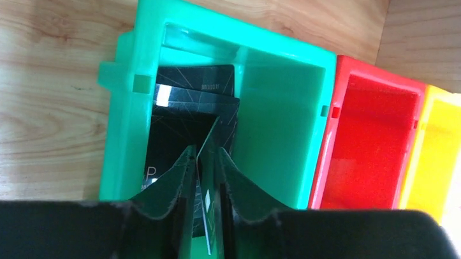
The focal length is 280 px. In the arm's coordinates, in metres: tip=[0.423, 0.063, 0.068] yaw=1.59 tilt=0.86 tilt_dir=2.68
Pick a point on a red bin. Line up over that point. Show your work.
Red bin: pixel (377, 98)
Spot straight below the gripper: (172, 136)
Error right in the picture ≈ 0.184 m
Error up in the picture ≈ 0.023 m
Picture right, in the arm's axes = (cos(yaw), sin(yaw)) = (cos(1.59), sin(1.59)) = (-0.019, 1.000)
Picture up, in the arm's axes = (-sin(yaw), cos(yaw)) = (-1.000, -0.019)
Move = error right × picture right + error up × picture up = 0.184 × (-0.019, 1.000) + 0.023 × (-1.000, -0.019) = (-0.026, 0.184) m
Target = tip + move = (0.423, 0.063) + (-0.026, 0.184) = (0.397, 0.247) m
Distance to move = √((-0.026)² + 0.184²) = 0.186 m
Lined up already (within 0.02 m)? 0.186 ≥ 0.02, so no
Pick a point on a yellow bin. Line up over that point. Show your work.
Yellow bin: pixel (445, 117)
Spot straight below the gripper: (172, 136)
Error right in the picture ≈ 0.298 m
Error up in the picture ≈ 0.002 m
Picture right, in the arm's axes = (cos(yaw), sin(yaw)) = (cos(1.59), sin(1.59)) = (-0.019, 1.000)
Picture up, in the arm's axes = (-sin(yaw), cos(yaw)) = (-1.000, -0.019)
Move = error right × picture right + error up × picture up = 0.298 × (-0.019, 1.000) + 0.002 × (-1.000, -0.019) = (-0.008, 0.298) m
Target = tip + move = (0.423, 0.063) + (-0.008, 0.298) = (0.415, 0.361) m
Distance to move = √((-0.008)² + 0.298²) = 0.298 m
Lined up already (within 0.02 m)? 0.298 ≥ 0.02, so no
